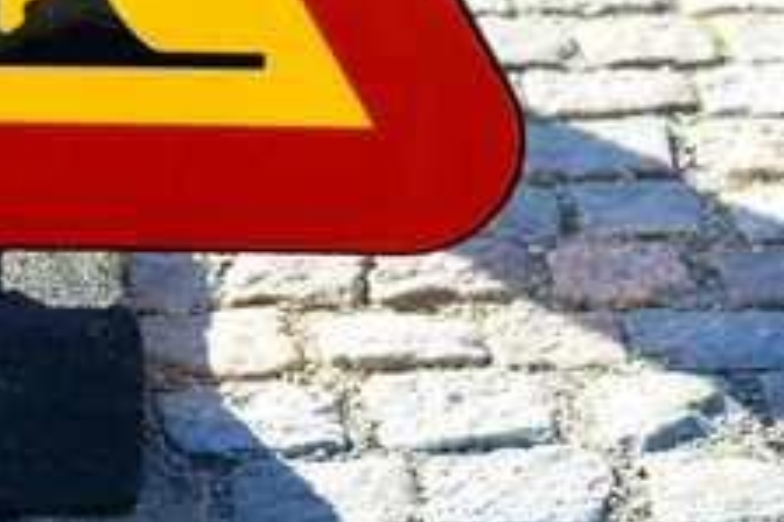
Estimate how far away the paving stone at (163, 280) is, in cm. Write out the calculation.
Edges: (128, 284), (211, 284)
Actual size ≈ 8.6 cm
Size in pixels = 211 - 128 = 83 px
Focal length ≈ 6800 px
Depth = focal length × actual size / size in pixels = 6800 × 8.6 / 83 = 704.6 cm
